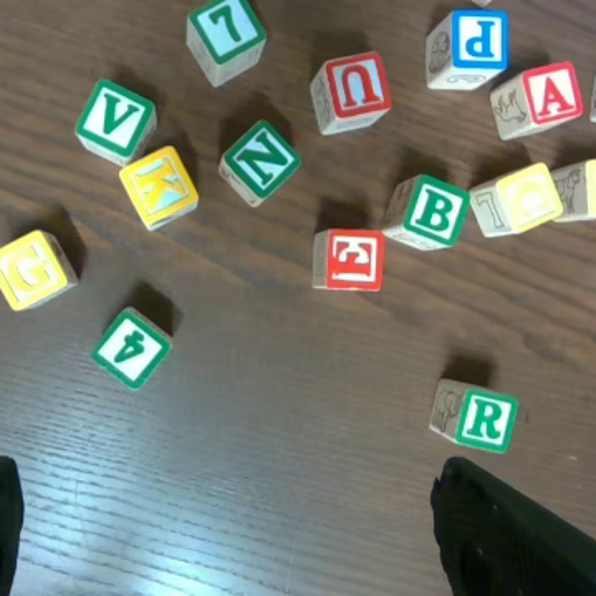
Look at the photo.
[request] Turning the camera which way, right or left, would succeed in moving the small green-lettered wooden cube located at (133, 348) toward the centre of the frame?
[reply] left
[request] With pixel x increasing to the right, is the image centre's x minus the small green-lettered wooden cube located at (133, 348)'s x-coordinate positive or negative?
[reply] positive
